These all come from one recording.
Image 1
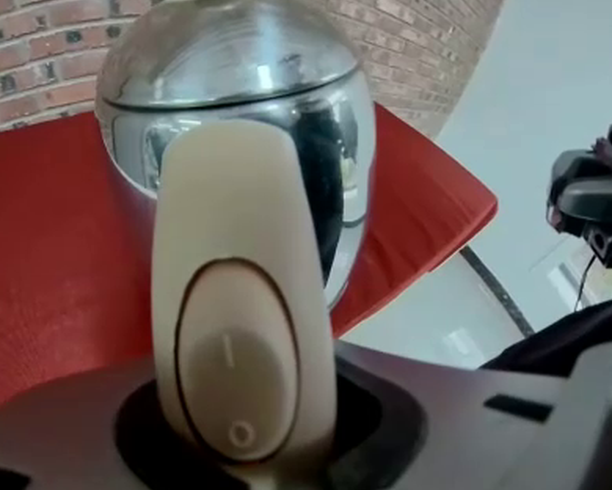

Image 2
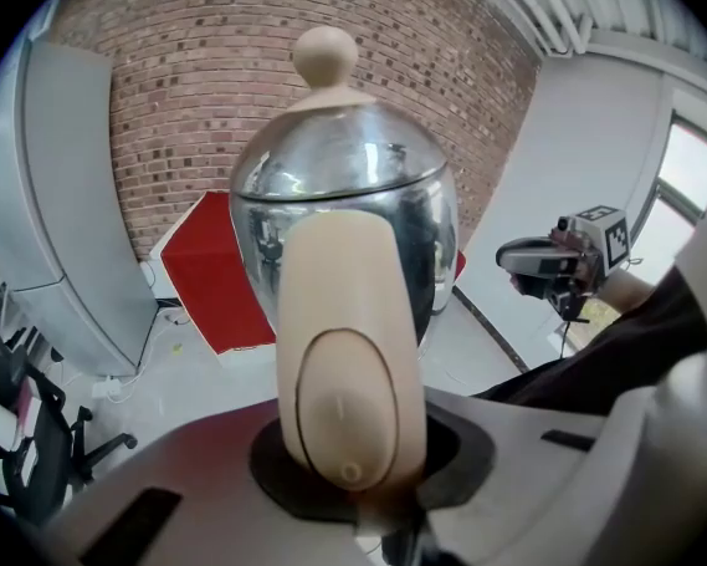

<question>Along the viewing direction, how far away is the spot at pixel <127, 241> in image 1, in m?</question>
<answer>0.237 meters</answer>
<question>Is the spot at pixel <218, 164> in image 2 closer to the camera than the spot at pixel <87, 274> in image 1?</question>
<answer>nope</answer>
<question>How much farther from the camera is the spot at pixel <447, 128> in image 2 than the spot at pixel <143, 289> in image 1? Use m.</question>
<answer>0.729 meters</answer>
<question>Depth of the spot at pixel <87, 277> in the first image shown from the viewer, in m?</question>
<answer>0.196 meters</answer>
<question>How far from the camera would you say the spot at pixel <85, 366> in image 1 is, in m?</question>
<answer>0.154 meters</answer>
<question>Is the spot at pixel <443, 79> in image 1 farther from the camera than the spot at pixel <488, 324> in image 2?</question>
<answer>nope</answer>
